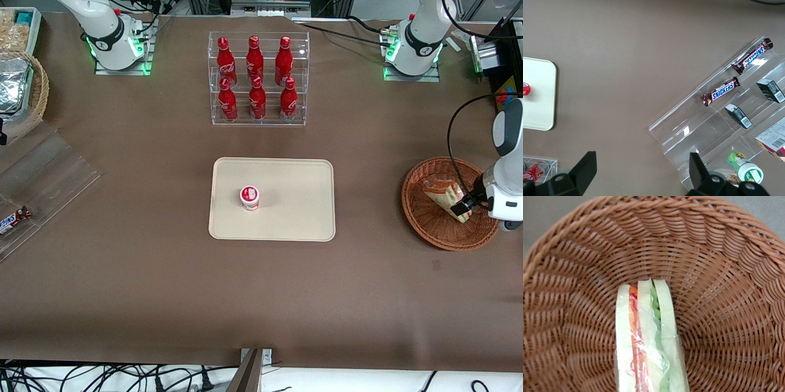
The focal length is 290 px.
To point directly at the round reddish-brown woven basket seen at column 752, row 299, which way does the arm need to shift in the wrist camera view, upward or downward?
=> Up
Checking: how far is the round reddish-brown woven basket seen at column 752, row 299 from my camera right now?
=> ~11.1 inches
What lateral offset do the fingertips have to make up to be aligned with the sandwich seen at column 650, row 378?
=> Left 0.3 inches
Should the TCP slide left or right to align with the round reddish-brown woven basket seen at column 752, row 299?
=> Right
